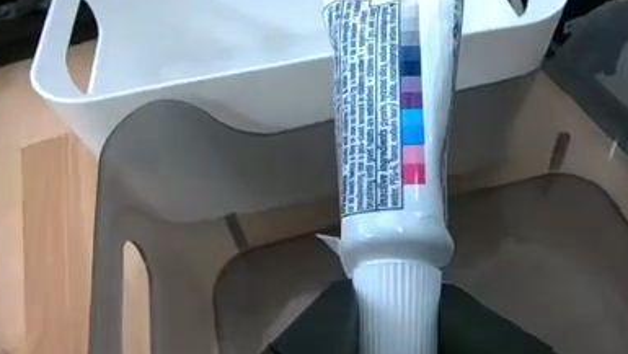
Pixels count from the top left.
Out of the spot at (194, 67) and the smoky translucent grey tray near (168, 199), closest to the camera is the smoky translucent grey tray near (168, 199).
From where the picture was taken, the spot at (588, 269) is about 7.8 inches away.
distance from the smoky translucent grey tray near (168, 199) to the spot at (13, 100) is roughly 7.1 inches
